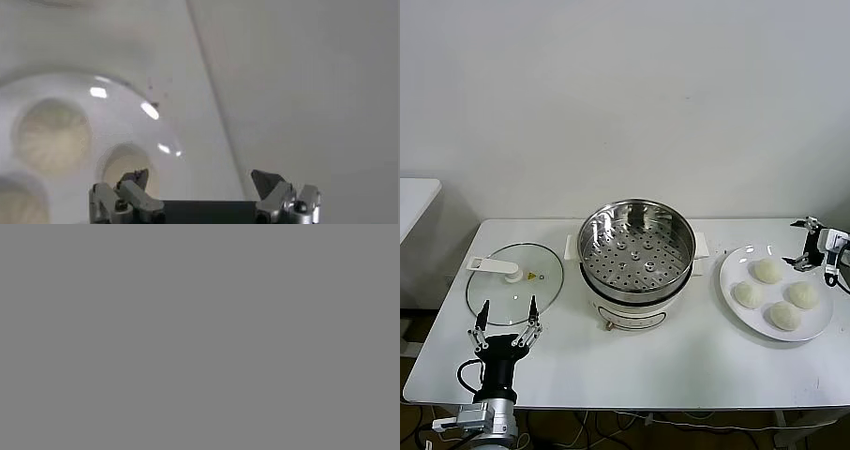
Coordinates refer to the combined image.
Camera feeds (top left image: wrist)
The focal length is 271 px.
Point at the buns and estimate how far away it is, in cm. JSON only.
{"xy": [52, 134], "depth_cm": 29.5}
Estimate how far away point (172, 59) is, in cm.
50.1
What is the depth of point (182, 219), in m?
0.150
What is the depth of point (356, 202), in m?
0.403
